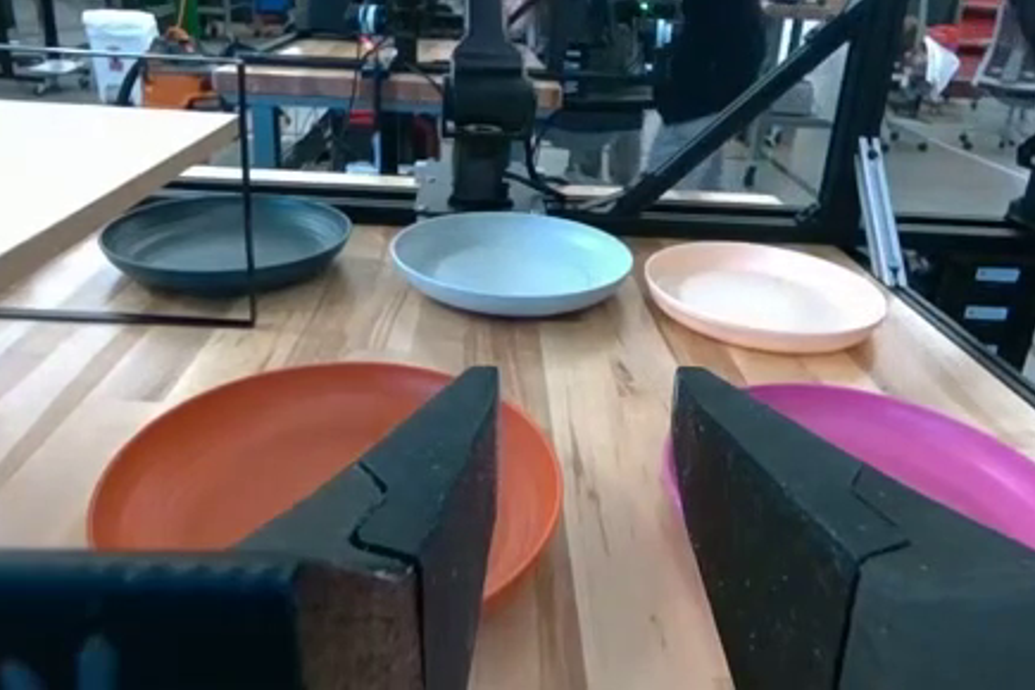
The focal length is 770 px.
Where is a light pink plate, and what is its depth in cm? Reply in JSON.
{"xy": [755, 296], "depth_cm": 64.1}
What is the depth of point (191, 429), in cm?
37.9
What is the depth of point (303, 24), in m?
2.373
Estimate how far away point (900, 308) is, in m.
0.638
